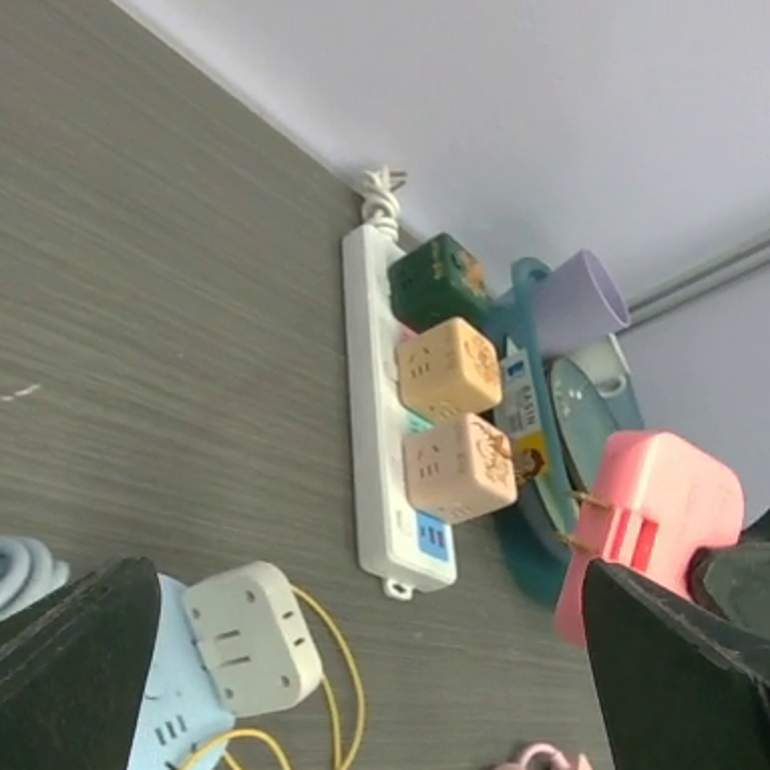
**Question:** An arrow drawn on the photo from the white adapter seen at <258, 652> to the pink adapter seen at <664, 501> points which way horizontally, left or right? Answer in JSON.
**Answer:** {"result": "right"}

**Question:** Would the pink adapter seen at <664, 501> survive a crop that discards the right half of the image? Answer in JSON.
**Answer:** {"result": "no"}

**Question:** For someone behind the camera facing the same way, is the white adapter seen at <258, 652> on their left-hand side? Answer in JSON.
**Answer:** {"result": "yes"}

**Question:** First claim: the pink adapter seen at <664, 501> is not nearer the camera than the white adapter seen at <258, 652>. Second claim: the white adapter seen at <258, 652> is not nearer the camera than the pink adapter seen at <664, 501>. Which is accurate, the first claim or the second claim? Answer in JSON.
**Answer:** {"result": "the second claim"}

